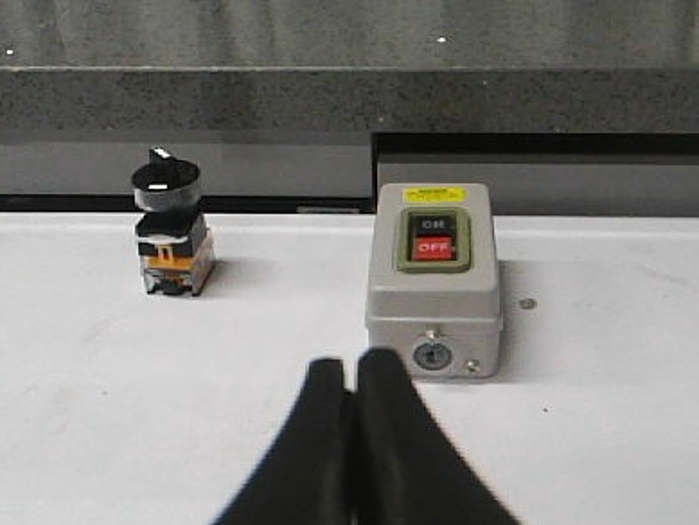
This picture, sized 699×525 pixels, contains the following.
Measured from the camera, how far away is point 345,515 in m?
0.08

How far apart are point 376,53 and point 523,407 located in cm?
22.9

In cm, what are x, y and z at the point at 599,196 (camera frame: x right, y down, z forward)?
(14.7, -3.9, 52.0)

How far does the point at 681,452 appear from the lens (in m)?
0.36

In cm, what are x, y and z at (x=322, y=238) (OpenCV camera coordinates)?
(-1.6, -1.4, 51.4)

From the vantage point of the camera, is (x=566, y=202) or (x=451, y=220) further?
(x=566, y=202)

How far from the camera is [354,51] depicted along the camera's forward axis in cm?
51.3

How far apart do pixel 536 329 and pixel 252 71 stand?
209 mm

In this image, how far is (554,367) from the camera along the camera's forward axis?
16.00 inches

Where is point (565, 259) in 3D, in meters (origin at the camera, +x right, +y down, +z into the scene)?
(0.117, -0.002, 0.483)

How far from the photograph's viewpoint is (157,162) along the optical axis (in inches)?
17.56

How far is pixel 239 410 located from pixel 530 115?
227mm

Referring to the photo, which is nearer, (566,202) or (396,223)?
(396,223)

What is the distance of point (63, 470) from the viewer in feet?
1.20

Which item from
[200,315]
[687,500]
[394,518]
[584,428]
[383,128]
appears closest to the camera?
[394,518]

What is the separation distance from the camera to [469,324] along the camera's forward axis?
380mm

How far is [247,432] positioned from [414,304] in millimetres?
88

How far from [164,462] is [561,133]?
288mm

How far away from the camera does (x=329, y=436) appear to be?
0.09m

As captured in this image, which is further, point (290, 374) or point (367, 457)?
point (290, 374)

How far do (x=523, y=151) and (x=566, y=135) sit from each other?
26 millimetres

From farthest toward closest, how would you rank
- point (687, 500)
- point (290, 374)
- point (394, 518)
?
1. point (290, 374)
2. point (687, 500)
3. point (394, 518)

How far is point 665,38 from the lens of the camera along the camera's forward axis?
1.659ft
